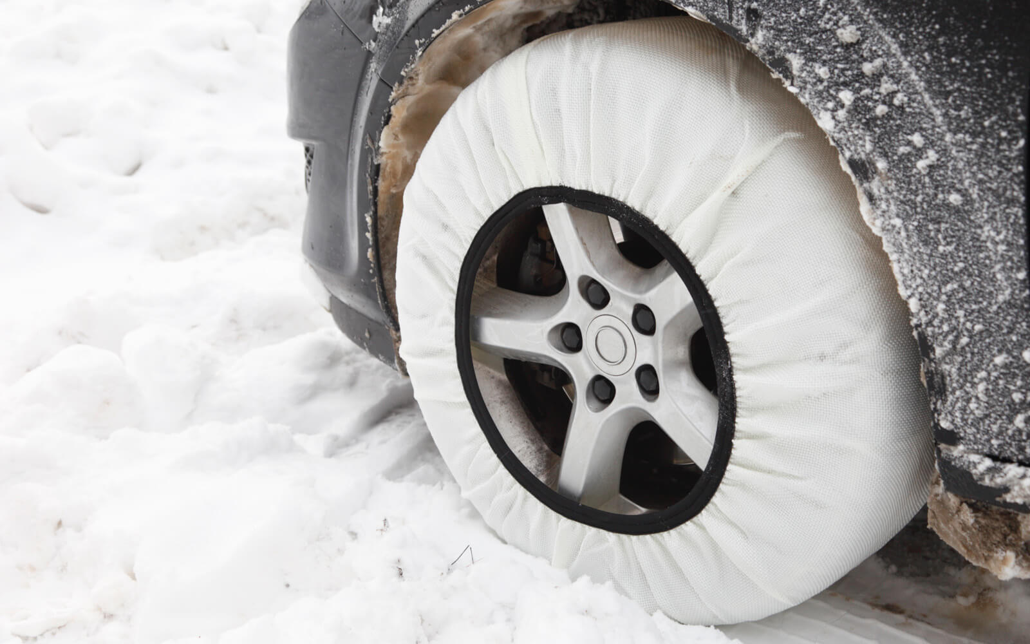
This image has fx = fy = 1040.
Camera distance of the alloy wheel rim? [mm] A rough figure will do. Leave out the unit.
1155
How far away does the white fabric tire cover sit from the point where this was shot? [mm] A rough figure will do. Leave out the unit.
998
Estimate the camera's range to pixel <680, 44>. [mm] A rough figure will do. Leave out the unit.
1041
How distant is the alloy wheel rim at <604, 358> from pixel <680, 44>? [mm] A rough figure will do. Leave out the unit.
345
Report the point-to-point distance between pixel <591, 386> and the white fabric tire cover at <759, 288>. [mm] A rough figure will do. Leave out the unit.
264
